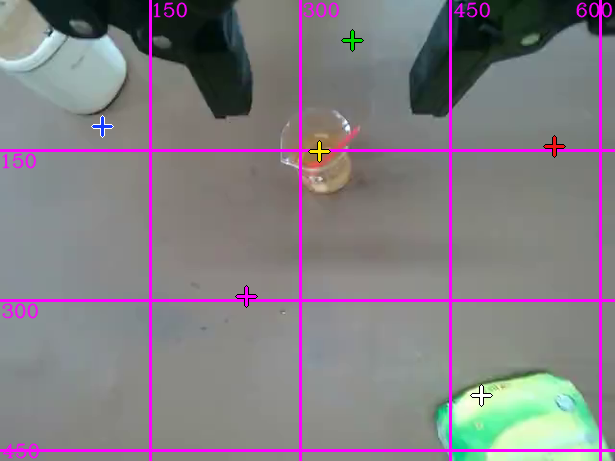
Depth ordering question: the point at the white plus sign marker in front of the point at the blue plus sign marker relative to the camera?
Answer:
yes
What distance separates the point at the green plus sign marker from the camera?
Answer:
0.544 m.
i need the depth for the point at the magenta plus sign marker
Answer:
It's about 0.478 m away.
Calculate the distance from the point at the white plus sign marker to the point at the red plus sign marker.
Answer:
Best guess: 0.315 m.
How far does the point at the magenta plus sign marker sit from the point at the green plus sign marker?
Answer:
~0.397 m
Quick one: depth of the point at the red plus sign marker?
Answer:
Roughly 0.463 m from the viewpoint.
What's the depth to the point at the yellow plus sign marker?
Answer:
0.472 m or so.
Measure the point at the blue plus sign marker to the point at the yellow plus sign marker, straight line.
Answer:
They're about 0.355 m apart.
